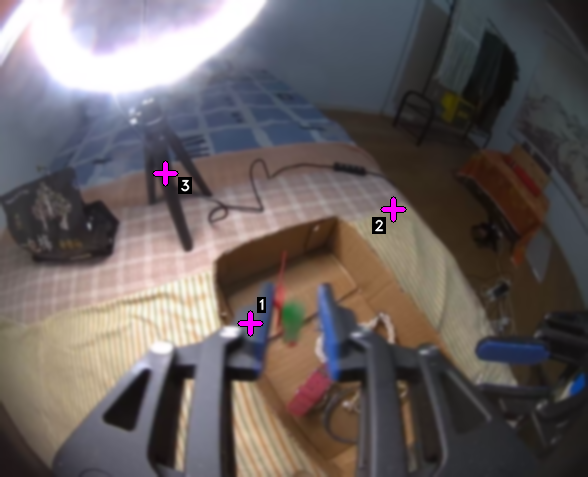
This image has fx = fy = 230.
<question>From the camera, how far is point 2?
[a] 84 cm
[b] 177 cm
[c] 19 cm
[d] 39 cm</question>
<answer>d</answer>
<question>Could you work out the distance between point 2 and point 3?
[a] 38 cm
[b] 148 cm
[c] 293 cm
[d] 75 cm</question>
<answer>a</answer>
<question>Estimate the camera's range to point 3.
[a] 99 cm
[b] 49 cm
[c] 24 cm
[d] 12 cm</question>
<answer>c</answer>
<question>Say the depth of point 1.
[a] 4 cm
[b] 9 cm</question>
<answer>b</answer>
